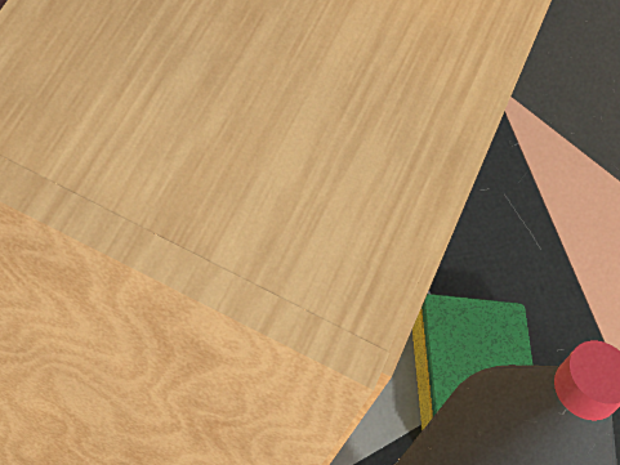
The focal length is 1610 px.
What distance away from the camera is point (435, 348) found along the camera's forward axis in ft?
3.299

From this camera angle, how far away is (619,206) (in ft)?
7.732

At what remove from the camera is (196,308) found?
48.9 centimetres

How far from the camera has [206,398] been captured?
1.729 ft

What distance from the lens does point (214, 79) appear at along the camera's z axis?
1.754 feet

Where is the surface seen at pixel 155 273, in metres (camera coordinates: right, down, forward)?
(-0.047, 0.013, 0.487)

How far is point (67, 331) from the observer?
528 mm

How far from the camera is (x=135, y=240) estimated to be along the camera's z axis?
19.35 inches

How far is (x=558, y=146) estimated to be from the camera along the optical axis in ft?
7.829

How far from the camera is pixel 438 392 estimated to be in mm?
989

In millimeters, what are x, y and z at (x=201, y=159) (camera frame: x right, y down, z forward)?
(-35, -24, 516)

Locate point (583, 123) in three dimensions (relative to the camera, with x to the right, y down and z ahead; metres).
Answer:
(0.171, -0.069, 1.012)
